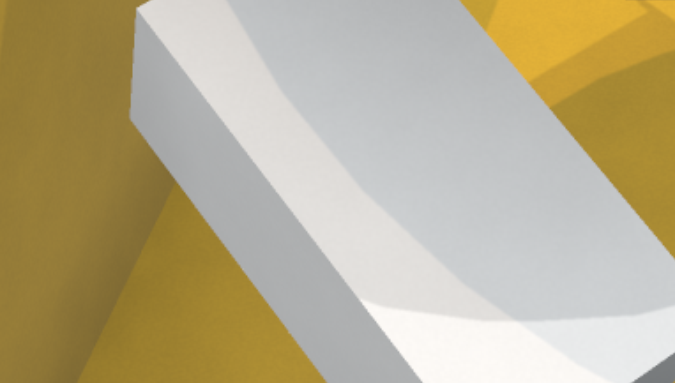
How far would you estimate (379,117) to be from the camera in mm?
305

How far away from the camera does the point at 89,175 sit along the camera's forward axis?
397mm

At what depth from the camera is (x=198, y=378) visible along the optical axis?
0.419 meters

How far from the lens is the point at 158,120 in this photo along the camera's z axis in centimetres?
32.8

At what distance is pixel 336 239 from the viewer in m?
0.296

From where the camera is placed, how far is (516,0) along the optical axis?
0.482m

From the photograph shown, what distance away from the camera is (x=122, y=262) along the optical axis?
42.9cm

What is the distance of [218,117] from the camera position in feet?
0.992

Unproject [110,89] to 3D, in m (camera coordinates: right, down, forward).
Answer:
(-0.044, -0.020, 0.396)

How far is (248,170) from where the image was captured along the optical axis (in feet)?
0.996
